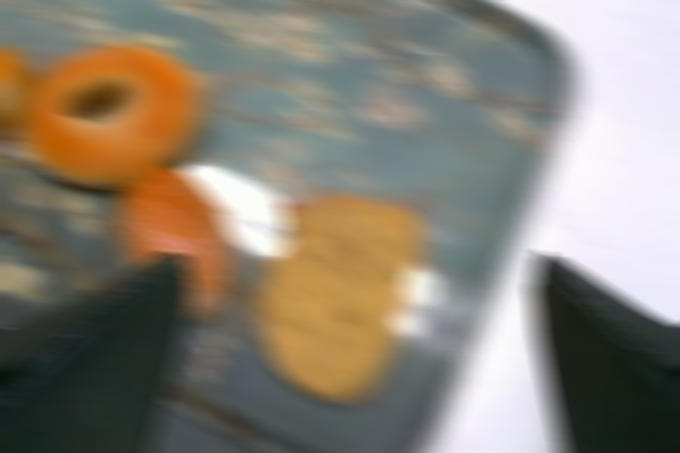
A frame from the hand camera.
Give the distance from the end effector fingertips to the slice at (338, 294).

21.8 cm

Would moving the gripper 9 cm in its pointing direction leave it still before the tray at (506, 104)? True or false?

True

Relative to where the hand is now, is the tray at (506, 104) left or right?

Right

